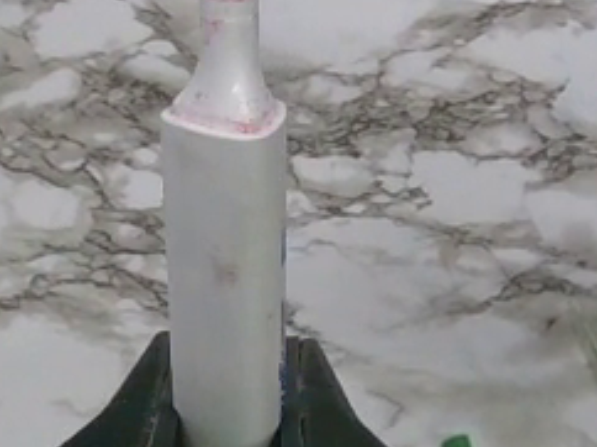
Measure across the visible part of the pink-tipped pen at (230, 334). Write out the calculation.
Actual span ≈ 1.2 cm
Endpoints: (171, 334), (282, 334)
Span in the image = 282 - 171 = 111 px
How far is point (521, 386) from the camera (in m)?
0.430
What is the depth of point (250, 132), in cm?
9.1
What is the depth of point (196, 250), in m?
0.095
